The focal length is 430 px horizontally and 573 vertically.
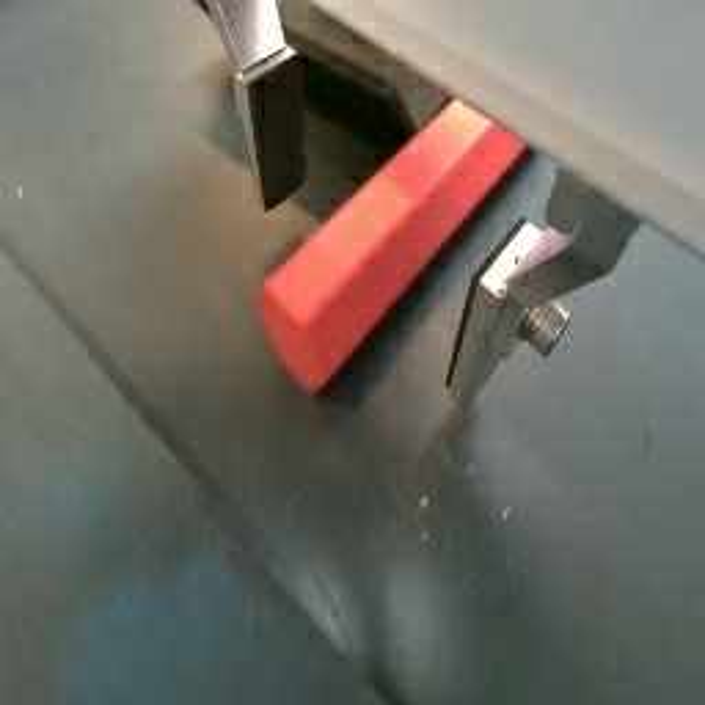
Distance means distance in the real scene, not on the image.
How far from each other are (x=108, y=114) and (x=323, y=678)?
225 millimetres

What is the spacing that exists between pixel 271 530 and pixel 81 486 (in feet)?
0.17

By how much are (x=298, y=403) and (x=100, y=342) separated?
0.254 ft

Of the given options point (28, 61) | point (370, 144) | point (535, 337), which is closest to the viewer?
point (535, 337)

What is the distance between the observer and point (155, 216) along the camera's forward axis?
0.610 ft

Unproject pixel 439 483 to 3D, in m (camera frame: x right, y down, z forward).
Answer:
(0.029, 0.030, 0.131)

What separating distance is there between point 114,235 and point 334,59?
0.351ft

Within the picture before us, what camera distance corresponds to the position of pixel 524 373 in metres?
0.15

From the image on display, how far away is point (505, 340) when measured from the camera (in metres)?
0.11

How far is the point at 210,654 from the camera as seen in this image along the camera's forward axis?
3.51 inches

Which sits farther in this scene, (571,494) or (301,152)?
(301,152)

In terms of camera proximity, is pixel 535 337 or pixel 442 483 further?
pixel 442 483

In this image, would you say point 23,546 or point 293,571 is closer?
point 23,546

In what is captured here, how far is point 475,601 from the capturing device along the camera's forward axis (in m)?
0.12

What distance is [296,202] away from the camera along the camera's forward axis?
18.7 cm

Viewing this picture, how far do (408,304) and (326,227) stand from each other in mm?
41

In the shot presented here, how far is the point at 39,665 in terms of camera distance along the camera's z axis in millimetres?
73

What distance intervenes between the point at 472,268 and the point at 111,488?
0.13 metres

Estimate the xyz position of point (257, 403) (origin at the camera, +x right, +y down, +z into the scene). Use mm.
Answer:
(-29, 13, 145)

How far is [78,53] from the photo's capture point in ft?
0.81

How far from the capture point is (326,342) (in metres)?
0.13

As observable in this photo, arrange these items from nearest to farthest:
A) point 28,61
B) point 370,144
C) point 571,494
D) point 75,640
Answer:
1. point 75,640
2. point 571,494
3. point 370,144
4. point 28,61

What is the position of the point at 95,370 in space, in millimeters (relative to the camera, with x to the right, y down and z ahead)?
(-80, 4, 137)
